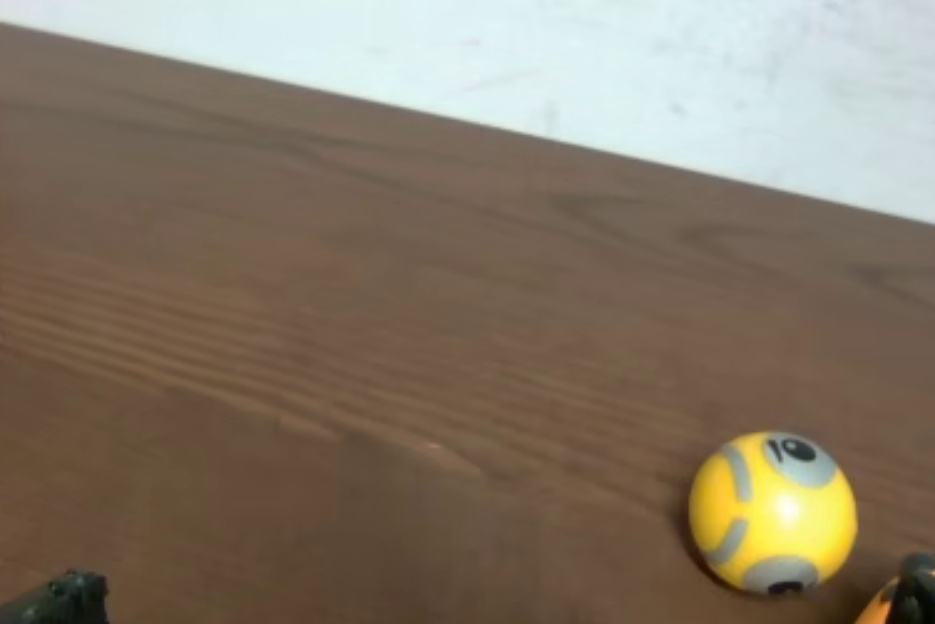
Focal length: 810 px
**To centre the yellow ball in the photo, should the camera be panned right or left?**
right

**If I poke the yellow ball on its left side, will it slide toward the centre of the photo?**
no

